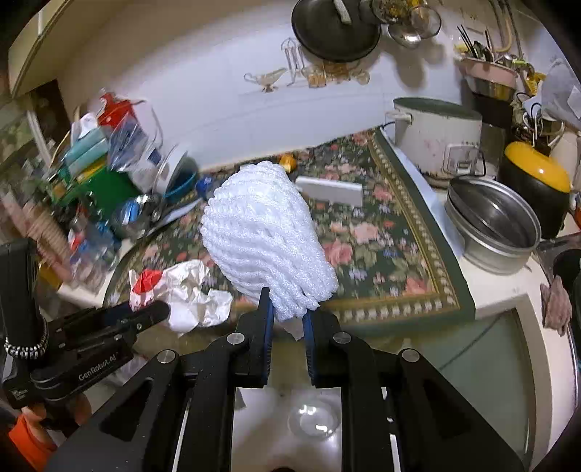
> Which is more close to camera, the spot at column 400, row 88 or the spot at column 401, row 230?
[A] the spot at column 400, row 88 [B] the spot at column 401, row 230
B
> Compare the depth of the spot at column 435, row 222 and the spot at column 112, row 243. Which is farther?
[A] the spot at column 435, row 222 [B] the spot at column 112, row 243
B
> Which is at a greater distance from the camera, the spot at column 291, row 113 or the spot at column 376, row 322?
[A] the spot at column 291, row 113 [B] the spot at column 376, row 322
A
